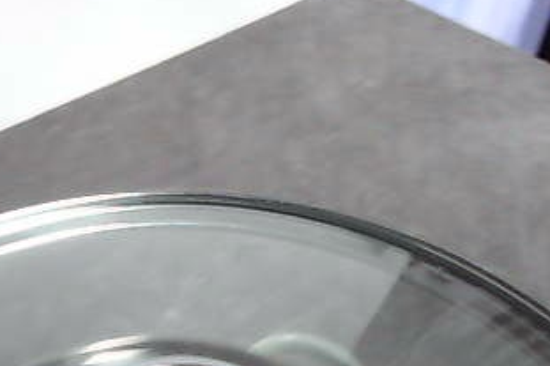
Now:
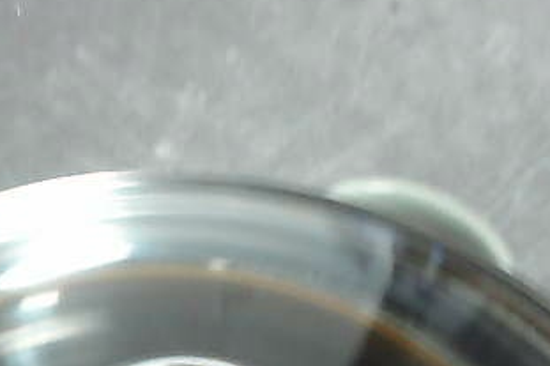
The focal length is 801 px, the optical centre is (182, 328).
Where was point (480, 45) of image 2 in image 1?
hidden
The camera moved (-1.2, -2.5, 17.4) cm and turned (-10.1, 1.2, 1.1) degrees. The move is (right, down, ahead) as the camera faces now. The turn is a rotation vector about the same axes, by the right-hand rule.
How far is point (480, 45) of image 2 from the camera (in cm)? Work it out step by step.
Same point in image 1: hidden, so can't triangulate
Depth by eye ≈ 48.1 cm
